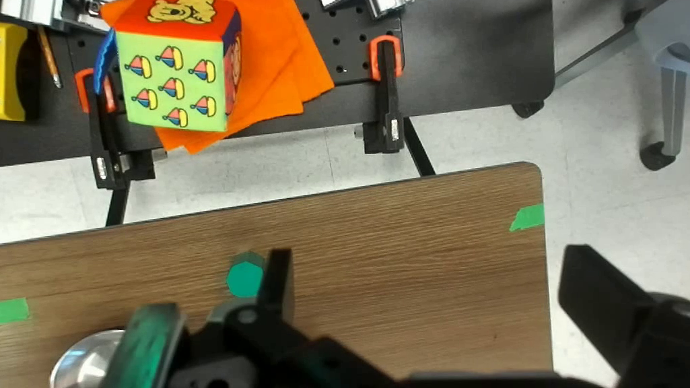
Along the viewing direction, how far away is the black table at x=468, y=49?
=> Roughly 53.4 cm from the viewpoint.
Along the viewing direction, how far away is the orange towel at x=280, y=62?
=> Roughly 50.9 cm from the viewpoint.
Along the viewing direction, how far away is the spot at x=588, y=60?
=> Roughly 107.8 cm from the viewpoint.
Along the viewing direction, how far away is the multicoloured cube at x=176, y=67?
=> Roughly 42.0 cm from the viewpoint.
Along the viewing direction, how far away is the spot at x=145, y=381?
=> Roughly 9.1 cm from the viewpoint.
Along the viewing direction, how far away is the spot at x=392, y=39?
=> Roughly 50.7 cm from the viewpoint.
